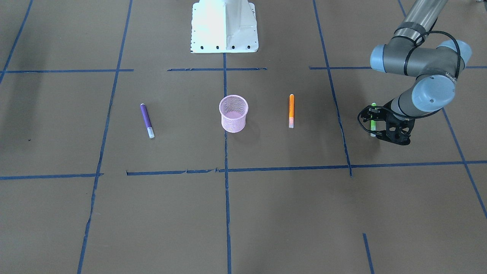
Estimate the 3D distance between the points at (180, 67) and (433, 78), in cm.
79.2
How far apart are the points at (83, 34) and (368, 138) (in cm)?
114.8
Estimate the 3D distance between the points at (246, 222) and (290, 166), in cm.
22.5
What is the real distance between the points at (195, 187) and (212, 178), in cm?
6.0
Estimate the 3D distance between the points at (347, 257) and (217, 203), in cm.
40.2
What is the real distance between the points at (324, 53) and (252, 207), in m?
0.683
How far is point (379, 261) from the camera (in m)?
0.746
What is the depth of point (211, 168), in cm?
83.8
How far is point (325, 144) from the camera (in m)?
0.886
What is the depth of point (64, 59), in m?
0.983
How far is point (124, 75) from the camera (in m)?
0.967
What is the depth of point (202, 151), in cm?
86.0
